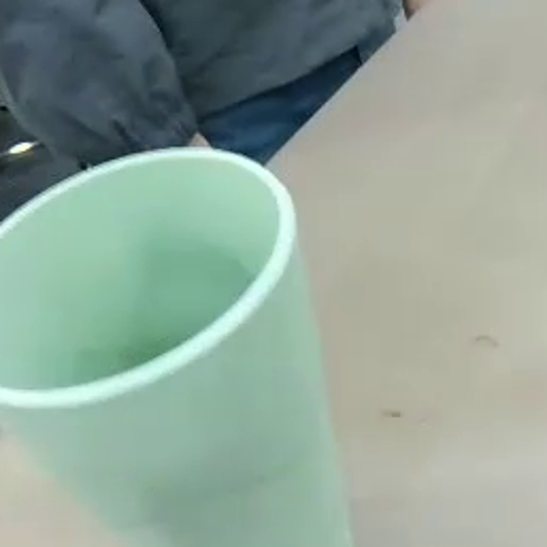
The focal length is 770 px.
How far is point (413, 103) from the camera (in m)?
0.491
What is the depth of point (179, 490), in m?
0.175
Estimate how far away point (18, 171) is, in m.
2.379
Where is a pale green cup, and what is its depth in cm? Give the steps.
Pixel: (130, 330)
Opposite edges: (39, 198), (348, 524)
Span in pixels = sqrt((348 - 39)^2 + (524 - 198)^2) = 449 px
Actual span: about 13.4 cm
Distance from the camera = focal length * actual span / span in pixels = 770 * 13.4 / 449 = 23.0 cm
